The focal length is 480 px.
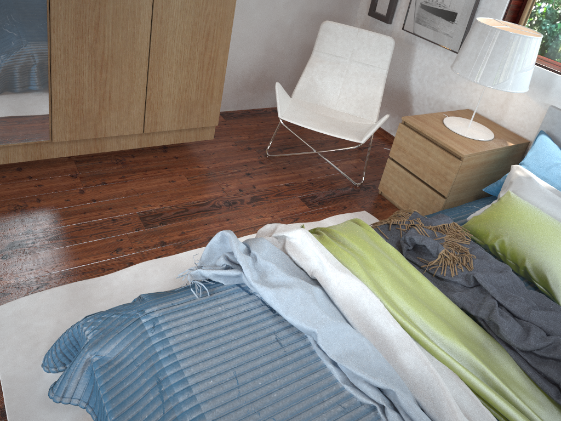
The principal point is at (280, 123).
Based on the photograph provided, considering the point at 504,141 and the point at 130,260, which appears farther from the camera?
the point at 504,141

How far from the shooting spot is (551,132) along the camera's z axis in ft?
8.42

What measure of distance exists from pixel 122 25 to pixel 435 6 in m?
1.98

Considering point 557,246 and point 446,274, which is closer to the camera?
point 446,274

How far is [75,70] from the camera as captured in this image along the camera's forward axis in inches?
86.0

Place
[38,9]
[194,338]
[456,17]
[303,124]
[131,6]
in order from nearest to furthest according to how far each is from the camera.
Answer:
[194,338]
[38,9]
[131,6]
[303,124]
[456,17]

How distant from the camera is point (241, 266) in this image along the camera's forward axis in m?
1.64

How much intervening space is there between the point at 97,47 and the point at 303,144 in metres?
1.55

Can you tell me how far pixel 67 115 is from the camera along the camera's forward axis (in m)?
2.26

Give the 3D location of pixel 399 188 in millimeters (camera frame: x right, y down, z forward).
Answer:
(672, 366, 2710)

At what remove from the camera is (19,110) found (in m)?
2.15

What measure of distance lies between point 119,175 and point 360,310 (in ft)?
5.04

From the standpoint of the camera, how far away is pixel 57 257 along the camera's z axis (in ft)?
6.38

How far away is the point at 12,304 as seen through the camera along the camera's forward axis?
5.58ft

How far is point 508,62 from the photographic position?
7.61ft

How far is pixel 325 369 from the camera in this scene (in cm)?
136

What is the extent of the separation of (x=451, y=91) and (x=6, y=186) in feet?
8.55

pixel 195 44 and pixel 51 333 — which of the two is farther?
pixel 195 44

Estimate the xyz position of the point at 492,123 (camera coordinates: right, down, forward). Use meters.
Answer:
(1.26, 0.00, 2.84)

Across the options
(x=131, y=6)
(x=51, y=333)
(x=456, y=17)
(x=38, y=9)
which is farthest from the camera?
(x=456, y=17)

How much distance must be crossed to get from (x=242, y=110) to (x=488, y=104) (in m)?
1.69

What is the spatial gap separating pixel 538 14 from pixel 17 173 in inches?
116

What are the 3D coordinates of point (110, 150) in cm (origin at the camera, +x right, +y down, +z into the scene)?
(-89, 14, 251)
